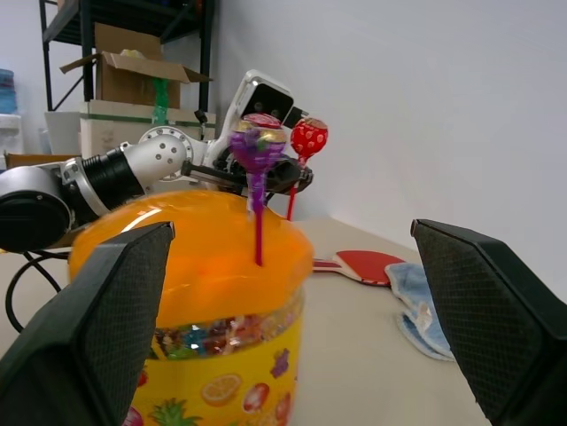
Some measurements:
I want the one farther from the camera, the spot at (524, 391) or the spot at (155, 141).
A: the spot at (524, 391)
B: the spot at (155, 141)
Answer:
B
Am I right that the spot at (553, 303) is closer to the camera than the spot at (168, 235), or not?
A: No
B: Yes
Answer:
B
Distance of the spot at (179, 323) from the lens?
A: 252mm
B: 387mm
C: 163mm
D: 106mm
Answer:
C
